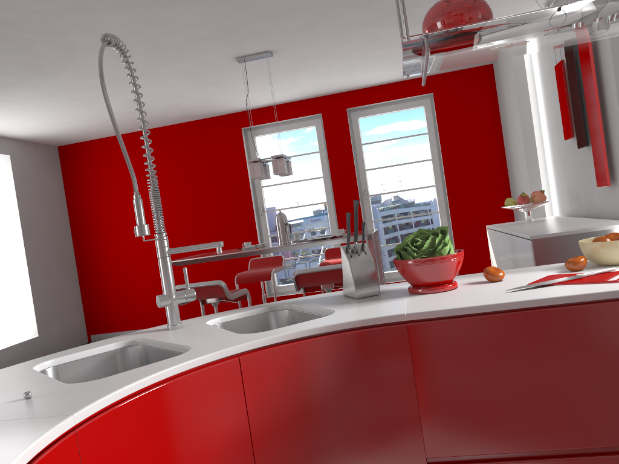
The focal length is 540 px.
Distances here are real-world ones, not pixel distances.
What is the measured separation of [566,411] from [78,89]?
4609mm

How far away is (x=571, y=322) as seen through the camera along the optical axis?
1360 millimetres

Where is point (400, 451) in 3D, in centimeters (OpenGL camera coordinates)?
(25, -59, -145)

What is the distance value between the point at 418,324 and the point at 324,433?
0.38 metres

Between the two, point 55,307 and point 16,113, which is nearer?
point 16,113

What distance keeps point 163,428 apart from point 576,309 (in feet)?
3.41

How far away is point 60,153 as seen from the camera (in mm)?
7000

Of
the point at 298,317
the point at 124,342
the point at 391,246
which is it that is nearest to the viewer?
the point at 124,342

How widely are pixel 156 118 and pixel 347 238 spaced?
500 cm

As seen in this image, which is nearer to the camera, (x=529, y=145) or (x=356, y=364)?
(x=356, y=364)

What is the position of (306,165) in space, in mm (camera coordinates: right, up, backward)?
(-41, 809, -6552)

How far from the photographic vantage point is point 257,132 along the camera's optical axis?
261 inches

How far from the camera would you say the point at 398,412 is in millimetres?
1446

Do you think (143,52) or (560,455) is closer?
(560,455)

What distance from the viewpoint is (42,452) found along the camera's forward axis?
2.91 feet

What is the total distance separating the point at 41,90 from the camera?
460 centimetres

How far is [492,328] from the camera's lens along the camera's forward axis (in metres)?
1.39

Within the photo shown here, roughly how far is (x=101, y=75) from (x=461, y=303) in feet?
3.89

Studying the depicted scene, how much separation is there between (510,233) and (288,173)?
1846 millimetres

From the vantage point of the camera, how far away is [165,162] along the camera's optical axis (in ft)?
22.1

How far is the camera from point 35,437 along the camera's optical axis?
0.87m

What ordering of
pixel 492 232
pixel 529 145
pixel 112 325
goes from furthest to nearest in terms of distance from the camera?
1. pixel 112 325
2. pixel 529 145
3. pixel 492 232

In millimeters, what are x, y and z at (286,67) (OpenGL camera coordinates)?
(-216, 1527, -4969)
